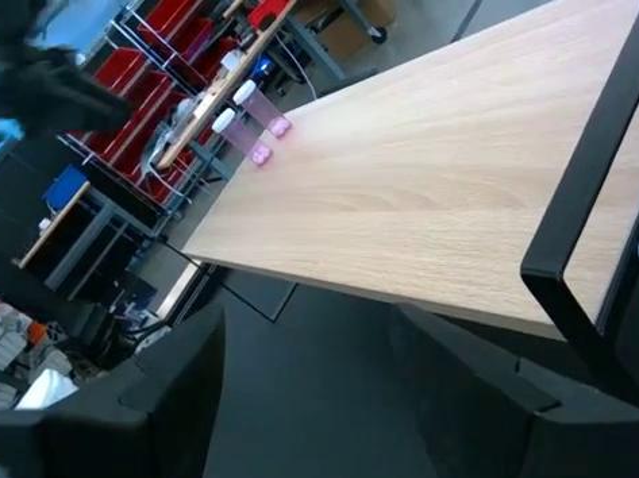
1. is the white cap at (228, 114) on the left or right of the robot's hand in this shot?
left
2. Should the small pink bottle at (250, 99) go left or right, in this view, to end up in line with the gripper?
right
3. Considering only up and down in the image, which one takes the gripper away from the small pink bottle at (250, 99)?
down
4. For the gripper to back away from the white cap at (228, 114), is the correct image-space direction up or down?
down
